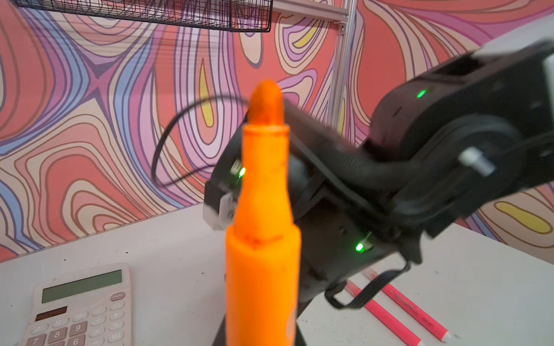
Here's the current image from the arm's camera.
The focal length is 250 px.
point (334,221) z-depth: 15.8 centimetres
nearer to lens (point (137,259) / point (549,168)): Point (549,168)
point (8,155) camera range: 40.2 centimetres
